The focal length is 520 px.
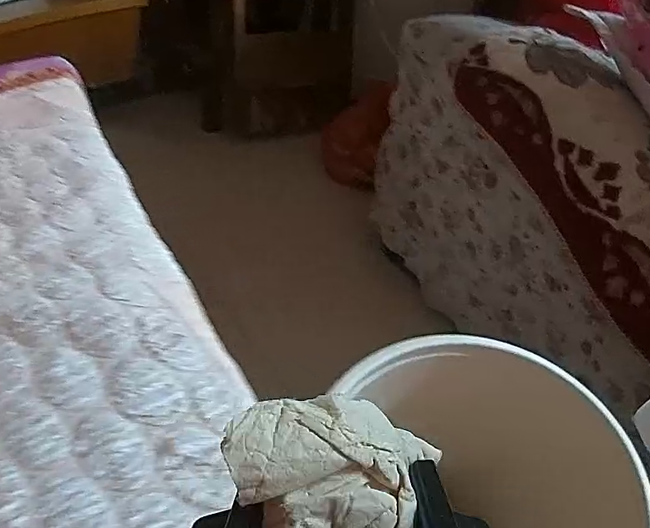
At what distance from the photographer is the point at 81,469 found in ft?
0.589

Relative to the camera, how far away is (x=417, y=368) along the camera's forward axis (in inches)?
14.76

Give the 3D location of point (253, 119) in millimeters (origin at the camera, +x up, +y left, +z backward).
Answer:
(392, 189, -1333)

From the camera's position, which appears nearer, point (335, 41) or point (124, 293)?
point (124, 293)

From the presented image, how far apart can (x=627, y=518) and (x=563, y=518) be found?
0.078m

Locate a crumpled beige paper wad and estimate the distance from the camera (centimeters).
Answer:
(331,476), 9.5 centimeters

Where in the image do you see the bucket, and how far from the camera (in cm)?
[640, 476], 30.4 cm

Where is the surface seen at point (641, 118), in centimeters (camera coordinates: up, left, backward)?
(20.5, -39.8, -55.4)

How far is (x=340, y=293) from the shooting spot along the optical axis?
953 millimetres

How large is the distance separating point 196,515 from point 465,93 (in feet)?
2.076

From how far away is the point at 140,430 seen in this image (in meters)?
0.199

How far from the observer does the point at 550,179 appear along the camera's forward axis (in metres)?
0.594

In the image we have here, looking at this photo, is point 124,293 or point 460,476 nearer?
point 124,293

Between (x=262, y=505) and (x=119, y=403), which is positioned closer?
(x=262, y=505)

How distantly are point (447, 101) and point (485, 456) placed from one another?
525 mm

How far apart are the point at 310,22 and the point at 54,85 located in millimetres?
1040

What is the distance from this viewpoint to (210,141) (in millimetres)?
1358

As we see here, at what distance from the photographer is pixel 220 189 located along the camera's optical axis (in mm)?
1181

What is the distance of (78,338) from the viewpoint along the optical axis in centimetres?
23.2
